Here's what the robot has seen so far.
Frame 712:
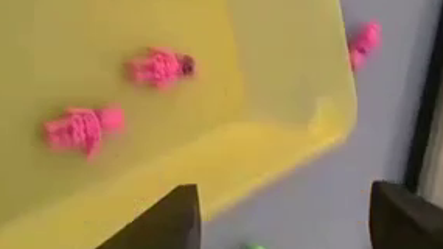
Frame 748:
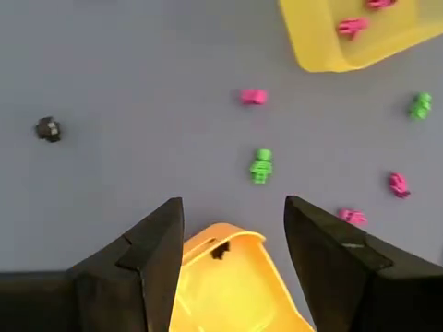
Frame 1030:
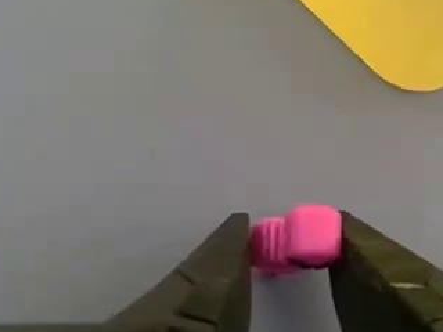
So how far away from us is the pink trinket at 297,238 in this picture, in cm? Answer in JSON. {"value_cm": 9.0}
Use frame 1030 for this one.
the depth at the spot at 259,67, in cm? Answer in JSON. {"value_cm": 13.9}
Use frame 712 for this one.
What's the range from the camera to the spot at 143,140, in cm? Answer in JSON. {"value_cm": 24.3}
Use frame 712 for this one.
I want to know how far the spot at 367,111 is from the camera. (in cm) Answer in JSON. {"value_cm": 36.8}
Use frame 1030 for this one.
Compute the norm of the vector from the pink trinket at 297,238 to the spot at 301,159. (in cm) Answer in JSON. {"value_cm": 4.4}
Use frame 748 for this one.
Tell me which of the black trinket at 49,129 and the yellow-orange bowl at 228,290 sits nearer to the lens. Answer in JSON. {"value": "black trinket"}
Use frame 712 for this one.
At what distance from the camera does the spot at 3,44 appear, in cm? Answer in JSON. {"value_cm": 20.0}
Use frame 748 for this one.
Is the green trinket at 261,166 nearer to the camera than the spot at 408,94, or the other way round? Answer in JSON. {"value": "green trinket at 261,166"}
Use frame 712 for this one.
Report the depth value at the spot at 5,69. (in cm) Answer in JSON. {"value_cm": 20.1}
